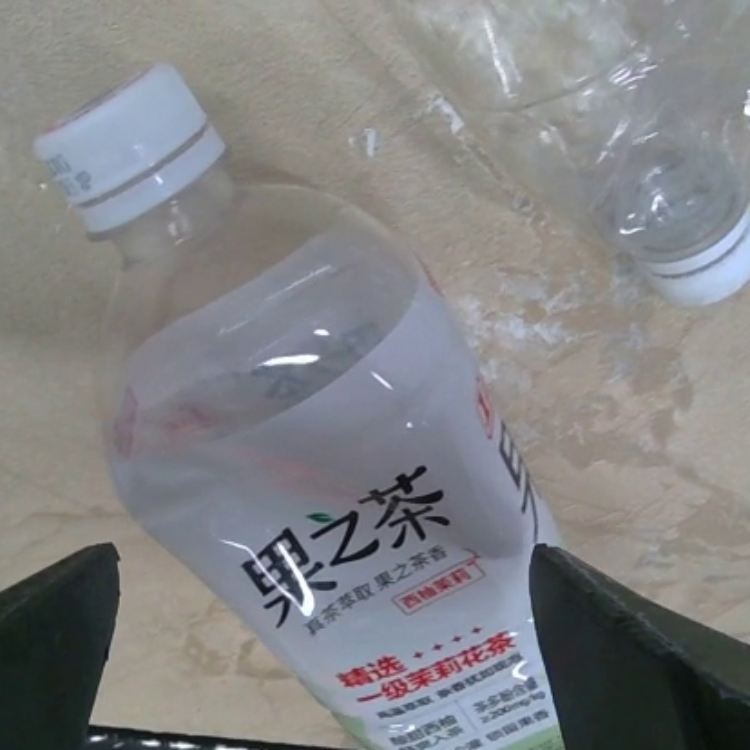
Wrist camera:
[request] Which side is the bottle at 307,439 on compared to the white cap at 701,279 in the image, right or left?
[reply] Left
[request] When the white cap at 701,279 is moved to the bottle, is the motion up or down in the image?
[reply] Down
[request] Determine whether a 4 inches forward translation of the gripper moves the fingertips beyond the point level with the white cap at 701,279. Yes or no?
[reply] Yes
